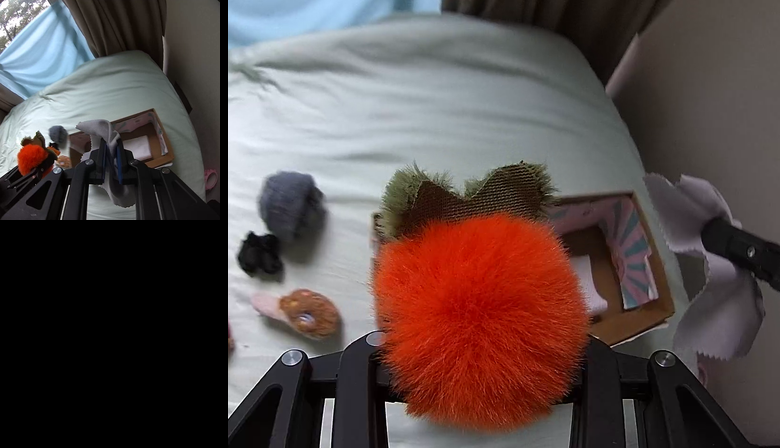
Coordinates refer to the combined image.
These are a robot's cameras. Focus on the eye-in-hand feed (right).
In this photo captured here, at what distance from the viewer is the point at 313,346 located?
0.275m

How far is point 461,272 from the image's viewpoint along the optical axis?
0.068 meters

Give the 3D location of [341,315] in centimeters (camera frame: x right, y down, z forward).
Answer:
(-19.6, 11.5, 30.1)

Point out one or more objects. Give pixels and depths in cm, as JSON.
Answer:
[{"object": "fluffy orange pom-pom", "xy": [480, 315], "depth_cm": 6.3}, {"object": "bed", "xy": [432, 103], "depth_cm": 45.5}, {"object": "doughnut plush", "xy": [310, 312], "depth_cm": 26.0}, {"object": "black scrunchie", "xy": [260, 254], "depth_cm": 27.4}, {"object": "box", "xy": [635, 301], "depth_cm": 35.1}, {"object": "grey woolly ball", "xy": [288, 202], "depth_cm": 27.1}]

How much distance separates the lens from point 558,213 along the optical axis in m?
0.337

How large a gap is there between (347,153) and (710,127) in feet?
2.347

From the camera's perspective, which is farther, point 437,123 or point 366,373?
point 437,123

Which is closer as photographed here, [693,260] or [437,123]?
[437,123]

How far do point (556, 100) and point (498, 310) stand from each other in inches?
21.31

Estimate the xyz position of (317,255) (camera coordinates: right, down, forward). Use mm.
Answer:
(-241, 44, 320)

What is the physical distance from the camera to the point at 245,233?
0.963 ft

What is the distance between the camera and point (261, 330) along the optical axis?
25.7 centimetres

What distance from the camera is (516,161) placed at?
1.464ft

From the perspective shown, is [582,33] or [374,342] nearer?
[374,342]

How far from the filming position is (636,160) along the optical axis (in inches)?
20.38

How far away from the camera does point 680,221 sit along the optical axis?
0.462 ft

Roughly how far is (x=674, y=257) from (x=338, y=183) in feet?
1.813

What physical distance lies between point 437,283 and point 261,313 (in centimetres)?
34.5
